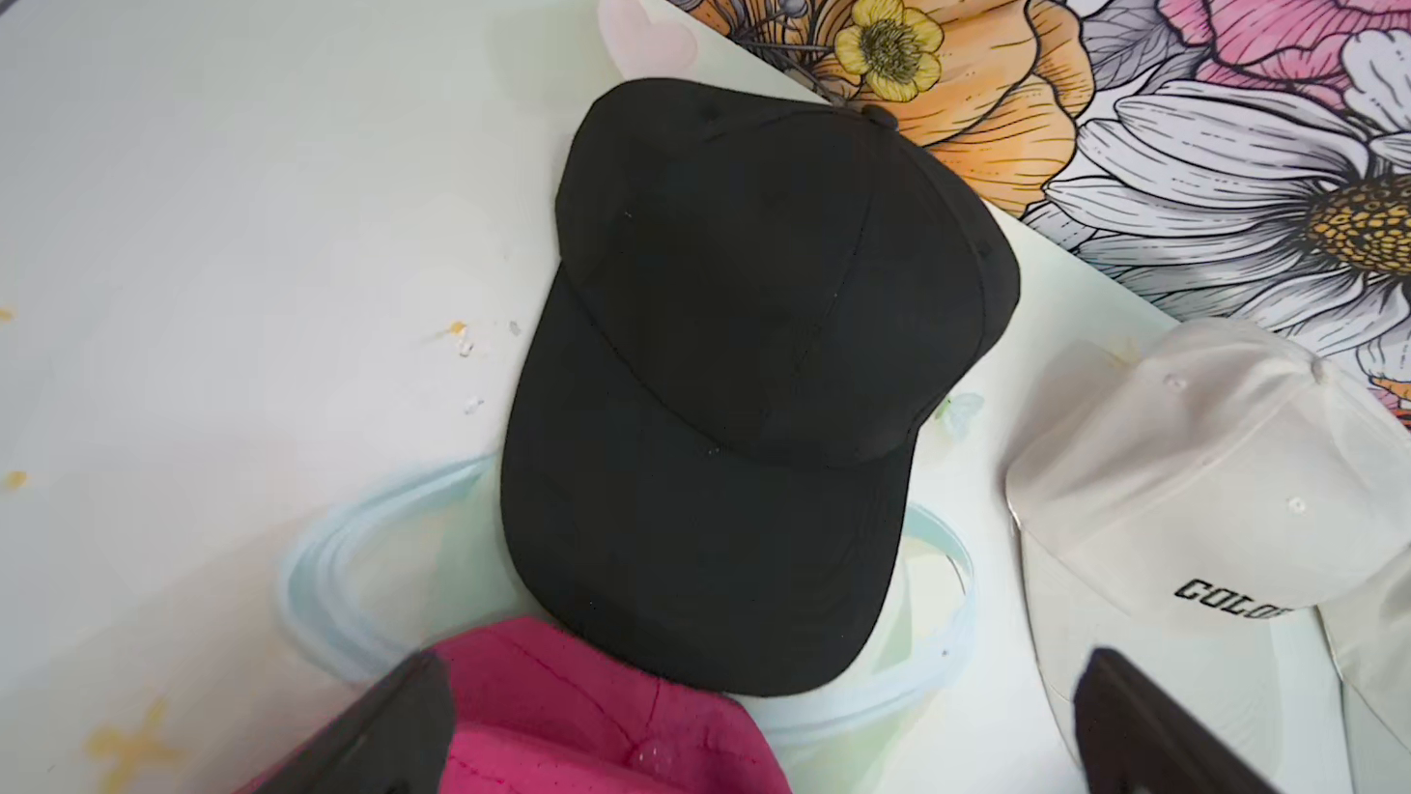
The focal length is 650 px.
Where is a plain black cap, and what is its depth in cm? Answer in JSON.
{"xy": [781, 294], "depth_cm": 22.5}
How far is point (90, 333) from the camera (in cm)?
20.7
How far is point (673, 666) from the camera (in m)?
0.236
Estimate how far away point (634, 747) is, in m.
0.208
